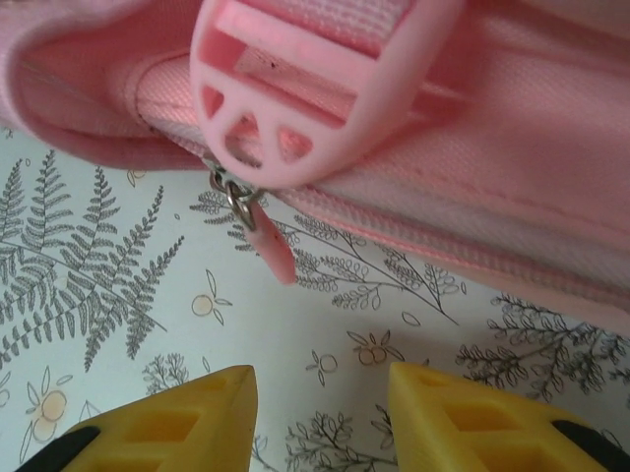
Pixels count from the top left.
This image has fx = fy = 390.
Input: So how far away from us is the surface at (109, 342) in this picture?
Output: about 14.6 cm
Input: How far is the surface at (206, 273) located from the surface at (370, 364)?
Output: about 7.0 cm
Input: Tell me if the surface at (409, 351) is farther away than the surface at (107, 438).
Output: yes
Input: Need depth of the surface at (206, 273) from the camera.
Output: about 14.7 cm
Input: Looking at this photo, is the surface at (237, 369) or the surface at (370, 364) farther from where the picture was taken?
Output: the surface at (370, 364)
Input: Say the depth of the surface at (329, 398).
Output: about 12.2 cm
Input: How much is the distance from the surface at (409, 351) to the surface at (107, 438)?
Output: about 8.8 cm
